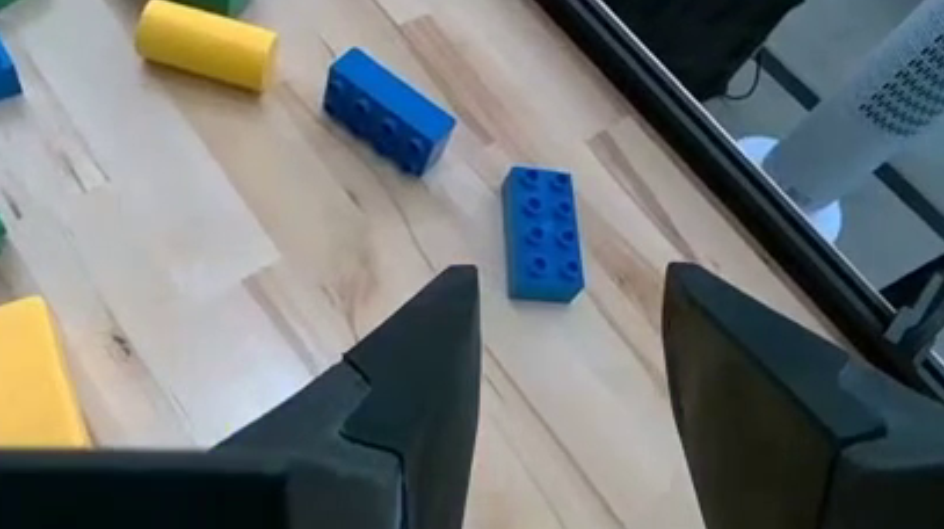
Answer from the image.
Q: Facing the same way as the lens, would the yellow cylinder at (193, 40) be off to your right or left?
A: left
Q: Going by the picture, should the yellow block at (24, 409) be shifted left or right to make it less off-centre?
A: right
Q: Between the yellow cylinder at (193, 40) and the yellow block at (24, 409), which has the larger pixel column number, counting from the image's left edge: the yellow block at (24, 409) or the yellow cylinder at (193, 40)?
A: the yellow cylinder
Q: If pixel rows were numbered from the bottom of the photo upward, which of the yellow block at (24, 409) or the yellow cylinder at (193, 40) would sit on a lower-numbered row?
A: the yellow block
